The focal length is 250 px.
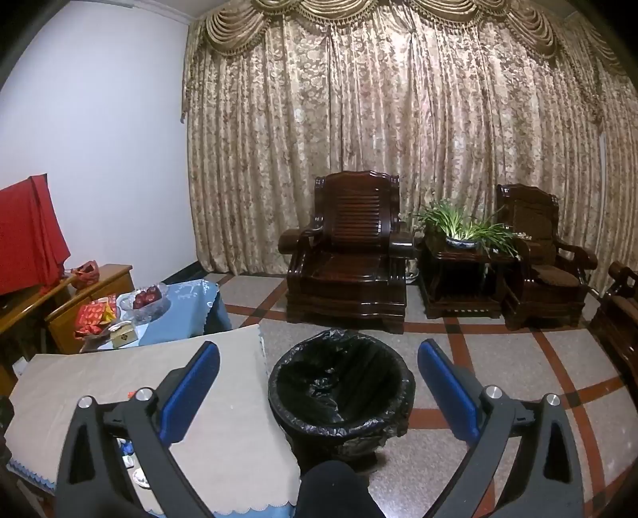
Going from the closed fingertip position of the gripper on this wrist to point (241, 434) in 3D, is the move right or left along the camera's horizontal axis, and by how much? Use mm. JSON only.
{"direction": "left", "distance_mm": 171}

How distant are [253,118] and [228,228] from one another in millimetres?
1204

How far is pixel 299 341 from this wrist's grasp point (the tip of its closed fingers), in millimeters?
1449

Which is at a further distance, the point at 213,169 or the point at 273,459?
the point at 213,169

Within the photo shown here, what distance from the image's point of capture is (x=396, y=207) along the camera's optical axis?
1809mm

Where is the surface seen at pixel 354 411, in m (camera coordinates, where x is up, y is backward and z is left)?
(-0.398, -0.611, -0.099)

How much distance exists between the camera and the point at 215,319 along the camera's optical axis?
1290mm

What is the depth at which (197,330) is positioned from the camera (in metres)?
0.91

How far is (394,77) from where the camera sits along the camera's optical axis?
1593 mm

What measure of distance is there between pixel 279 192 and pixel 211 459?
2.26 metres

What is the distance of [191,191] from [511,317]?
334.2 centimetres

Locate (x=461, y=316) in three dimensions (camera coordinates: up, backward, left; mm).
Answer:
(-333, -1571, -1049)

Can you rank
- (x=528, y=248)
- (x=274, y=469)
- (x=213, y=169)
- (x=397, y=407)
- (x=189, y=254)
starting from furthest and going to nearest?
(x=189, y=254) > (x=213, y=169) > (x=528, y=248) > (x=397, y=407) > (x=274, y=469)

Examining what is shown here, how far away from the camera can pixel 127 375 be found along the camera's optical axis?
1.824 ft

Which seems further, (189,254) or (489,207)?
(189,254)

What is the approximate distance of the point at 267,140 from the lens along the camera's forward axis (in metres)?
2.12

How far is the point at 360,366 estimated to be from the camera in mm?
650

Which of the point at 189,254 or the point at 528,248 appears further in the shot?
the point at 189,254

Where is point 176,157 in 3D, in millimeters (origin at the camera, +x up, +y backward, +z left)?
(1286, -2202, 1621)

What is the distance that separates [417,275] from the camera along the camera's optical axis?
2.08 metres

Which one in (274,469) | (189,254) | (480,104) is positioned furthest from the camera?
(189,254)

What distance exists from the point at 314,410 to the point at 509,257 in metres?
1.58

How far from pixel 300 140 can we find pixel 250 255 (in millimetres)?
1305

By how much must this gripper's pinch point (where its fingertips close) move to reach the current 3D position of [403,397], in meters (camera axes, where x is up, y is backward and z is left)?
(-0.235, -0.329, -0.179)

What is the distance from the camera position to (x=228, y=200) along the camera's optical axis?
240.2 centimetres

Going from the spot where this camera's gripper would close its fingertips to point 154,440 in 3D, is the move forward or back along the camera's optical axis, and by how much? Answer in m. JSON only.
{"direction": "back", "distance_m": 0.082}

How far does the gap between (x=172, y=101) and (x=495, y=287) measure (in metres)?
3.65
